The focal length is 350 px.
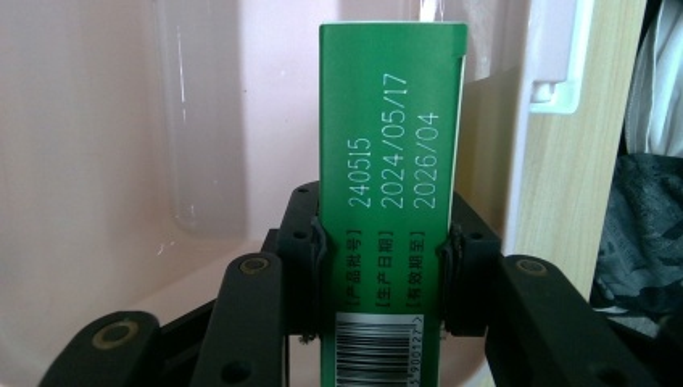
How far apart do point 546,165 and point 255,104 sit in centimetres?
18.1

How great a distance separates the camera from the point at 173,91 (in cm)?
20.3

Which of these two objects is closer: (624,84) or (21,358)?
(21,358)

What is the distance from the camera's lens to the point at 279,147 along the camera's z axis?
21.1 cm

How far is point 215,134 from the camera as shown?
0.208 m

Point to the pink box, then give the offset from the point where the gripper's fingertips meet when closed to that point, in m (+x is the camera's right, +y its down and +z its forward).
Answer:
[97, 162], offset (-0.126, -0.023, 0.053)

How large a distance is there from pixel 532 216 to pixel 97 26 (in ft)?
0.866

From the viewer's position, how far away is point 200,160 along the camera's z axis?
21.2cm

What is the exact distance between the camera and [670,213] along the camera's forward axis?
0.258 meters

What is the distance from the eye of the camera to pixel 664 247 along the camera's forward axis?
26.7cm

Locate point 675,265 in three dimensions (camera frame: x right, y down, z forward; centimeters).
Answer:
(26.0, 5.5, 27.0)

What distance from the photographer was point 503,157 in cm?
9.3

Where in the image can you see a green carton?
(392, 162)

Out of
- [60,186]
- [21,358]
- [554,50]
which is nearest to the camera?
[554,50]

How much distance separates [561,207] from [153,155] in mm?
253

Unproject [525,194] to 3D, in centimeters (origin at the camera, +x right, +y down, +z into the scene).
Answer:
(11.6, 0.0, 21.9)

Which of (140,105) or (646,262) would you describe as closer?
(140,105)

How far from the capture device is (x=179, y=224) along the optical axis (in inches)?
8.65

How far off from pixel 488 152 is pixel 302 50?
134mm
